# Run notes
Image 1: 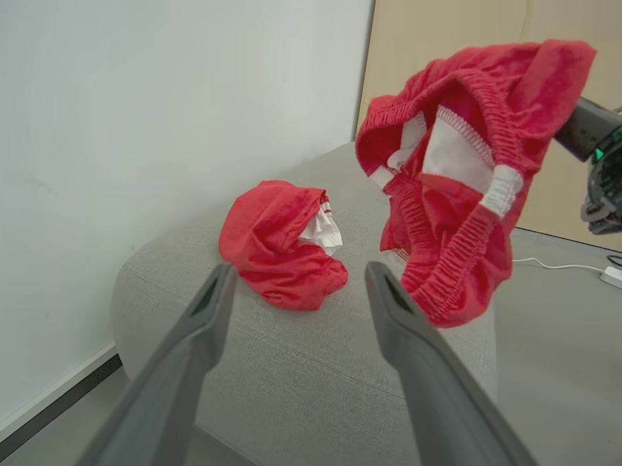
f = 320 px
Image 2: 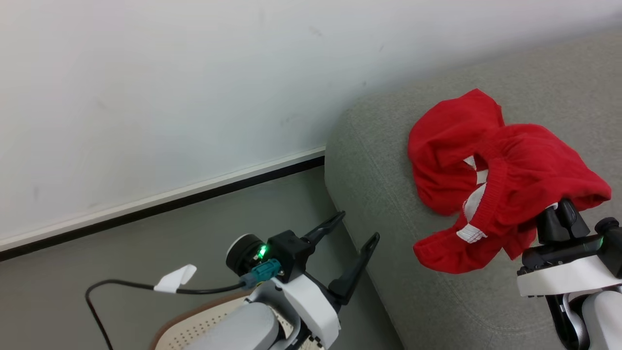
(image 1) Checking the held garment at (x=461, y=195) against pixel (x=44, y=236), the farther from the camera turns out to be pixel (x=44, y=236).
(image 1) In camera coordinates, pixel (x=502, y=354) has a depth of 79.6 centimeters.
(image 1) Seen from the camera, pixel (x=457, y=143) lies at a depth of 17.8 centimeters.
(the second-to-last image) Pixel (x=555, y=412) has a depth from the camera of 65.7 centimeters.
